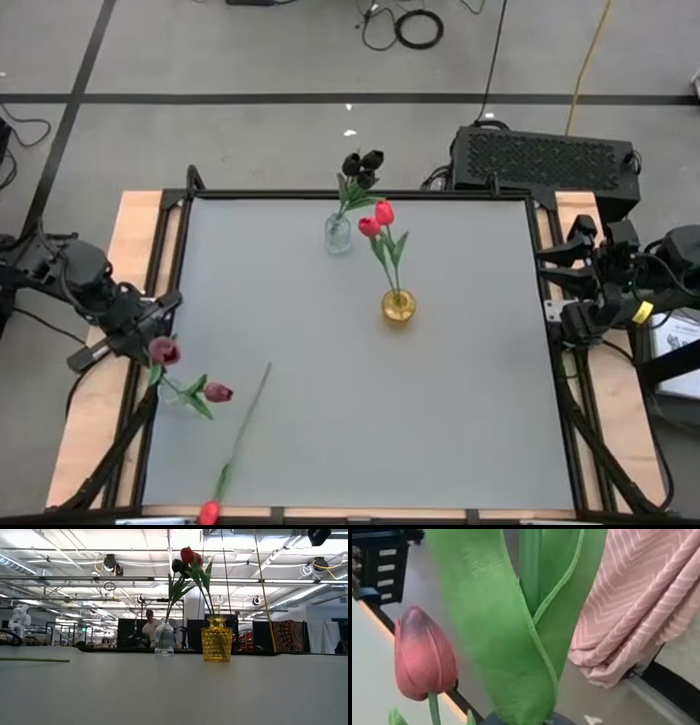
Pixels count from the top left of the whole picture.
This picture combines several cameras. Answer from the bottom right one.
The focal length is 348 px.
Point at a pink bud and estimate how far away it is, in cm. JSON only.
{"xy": [424, 657], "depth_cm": 16.5}
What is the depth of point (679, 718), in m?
1.963
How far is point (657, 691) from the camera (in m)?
2.011
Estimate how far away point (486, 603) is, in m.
0.084
